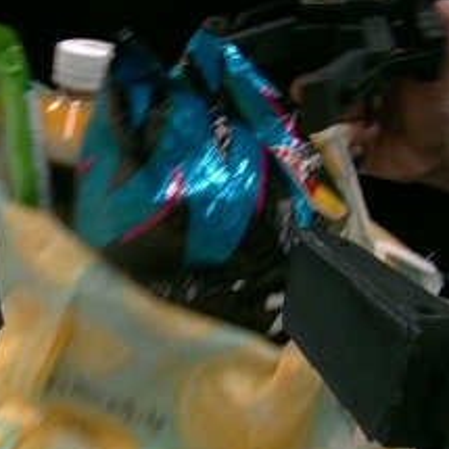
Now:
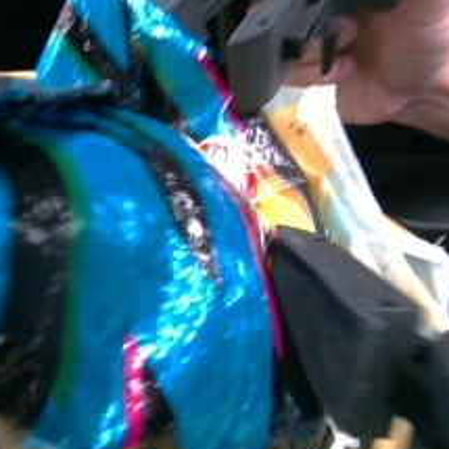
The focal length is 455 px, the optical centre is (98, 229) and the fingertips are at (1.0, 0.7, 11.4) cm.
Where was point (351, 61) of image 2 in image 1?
[378, 125]
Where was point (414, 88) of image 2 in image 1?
[437, 152]
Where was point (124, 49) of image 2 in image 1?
[216, 81]
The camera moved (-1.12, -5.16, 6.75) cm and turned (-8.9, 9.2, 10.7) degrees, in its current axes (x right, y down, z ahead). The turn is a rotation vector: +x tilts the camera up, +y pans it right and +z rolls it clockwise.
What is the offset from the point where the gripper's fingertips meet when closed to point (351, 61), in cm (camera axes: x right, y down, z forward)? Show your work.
In image 1: (378, 125)
Lens distortion: small
With the camera's turn undone = (378, 125) rotated by (8.9, -9.2, -10.7) degrees = (269, 16)
Parallax in x = 269 - 351 = -82 px
Pixels from centre = 269 - 98 = 171 px
Depth = (focal length · move right - pixels from centre · move ahead) / parallax = (455 · (-1.12) - 171 · 6.75) / (-82) = (-509.6 - 1154.25) / (-82) = -1663.85 / (-82) = 20.3 cm
Right of the camera ≈ 11.5 cm
Down from the camera ≈ -7.6 cm
Offset = (right, down, depth) - fingertips = (11.5, -7.6, 20.3) - (1.0, 0.7, 11.4) = (10.5, -8.3, 8.9) cm
If I closed now, would that point be between the fingertips? no
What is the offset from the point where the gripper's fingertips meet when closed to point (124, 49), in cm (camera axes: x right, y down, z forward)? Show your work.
In image 1: (216, 81)
Lens distortion: small
With the camera's turn undone = (216, 81) rotated by (8.9, -9.2, -10.7) degrees = (109, -11)
Parallax in y = -11 - 49 = -60 px
Pixels from centre = -11 - 229 = -240 px
Depth = (focal length · move down - pixels from centre · move ahead) / parallax = (455 · (-5.16) - (-240) · 6.75) / (-60) = (-2347.8 - (-1620)) / (-60) = -727.8 / (-60) = 12.1 cm
Right of the camera = (x - centre x) · depth / focal length = (124 - 98) · 12.1 / 455 = 0.7 cm
Down from the camera = (y - centre y) · depth / focal length = (49 - 229) · 12.1 / 455 = -4.8 cm
Offset = (right, down, depth) - fingertips = (0.7, -4.8, 12.1) - (1.0, 0.7, 11.4) = (-0.3, -5.5, 0.7) cm
If I closed now, would that point be between the fingertips? no
